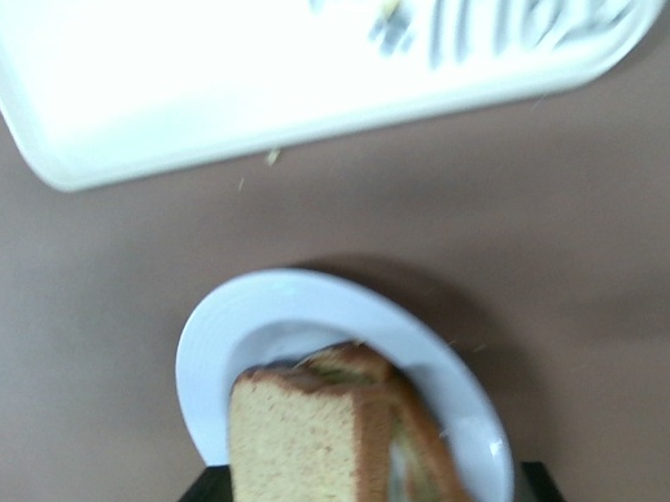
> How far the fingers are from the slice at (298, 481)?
Roughly 4.4in.
